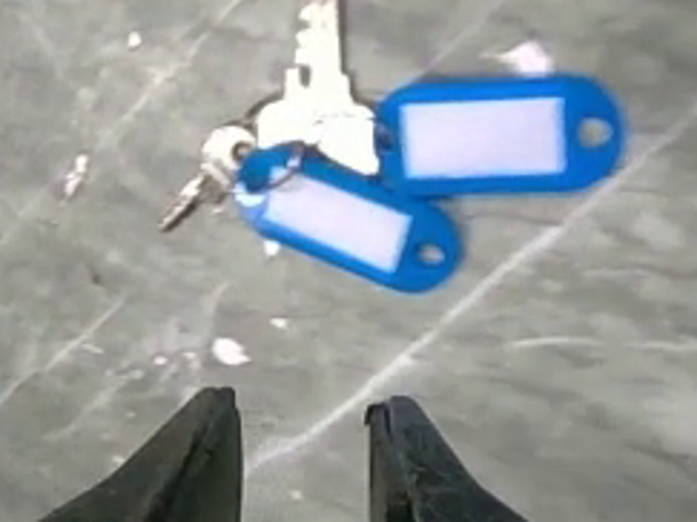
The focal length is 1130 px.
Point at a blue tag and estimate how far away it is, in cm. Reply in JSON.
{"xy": [546, 133], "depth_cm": 21.3}
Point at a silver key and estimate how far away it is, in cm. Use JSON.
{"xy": [222, 153], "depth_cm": 24.0}
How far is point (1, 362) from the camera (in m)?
0.28
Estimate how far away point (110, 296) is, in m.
0.26
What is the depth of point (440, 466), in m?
0.12
